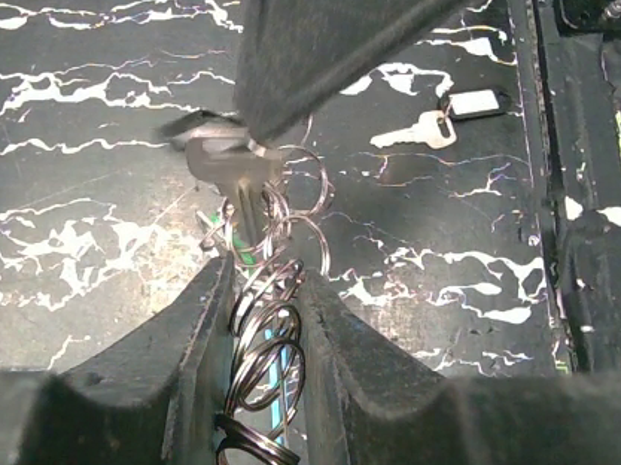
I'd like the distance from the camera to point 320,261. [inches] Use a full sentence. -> Point 320,261 is at a depth of 13.2 in.
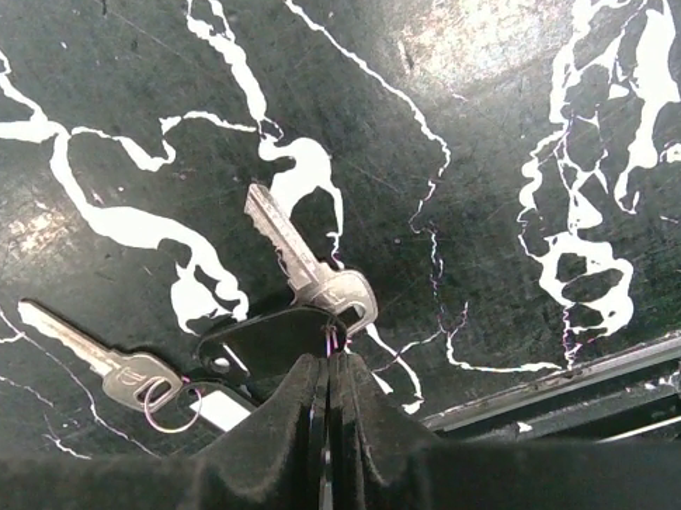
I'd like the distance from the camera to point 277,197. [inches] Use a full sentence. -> Point 277,197 is at a depth of 5.6 in.
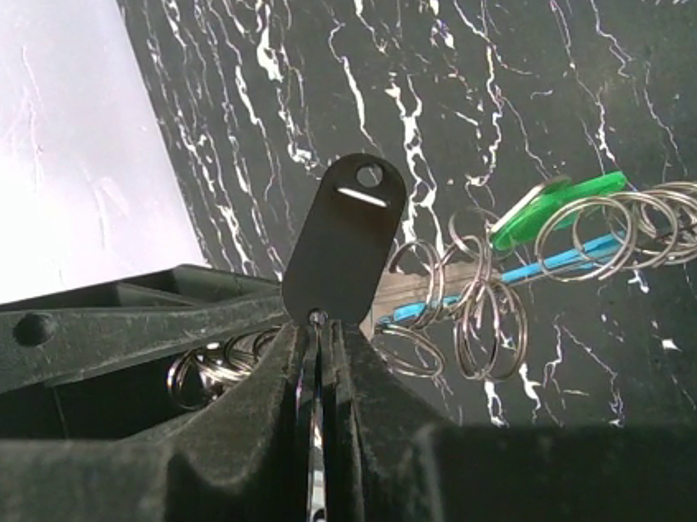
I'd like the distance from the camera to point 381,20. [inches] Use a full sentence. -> Point 381,20 is at a depth of 15.7 in.
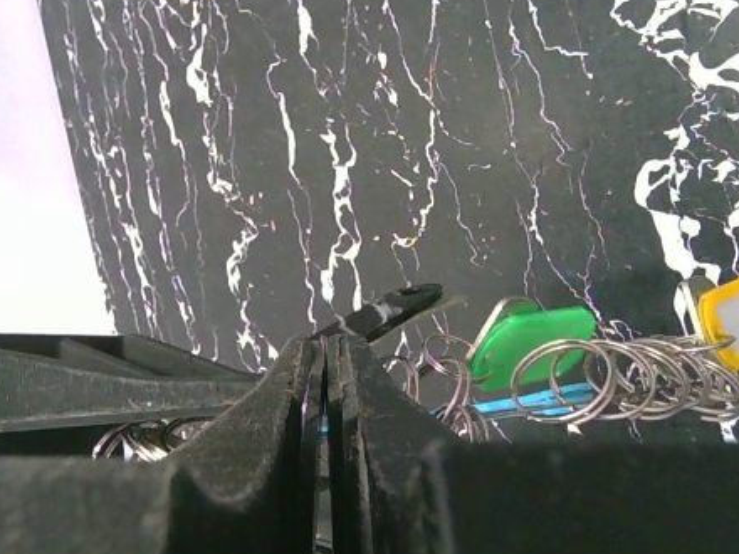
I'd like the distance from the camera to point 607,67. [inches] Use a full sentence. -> Point 607,67 is at a depth of 11.1 in.
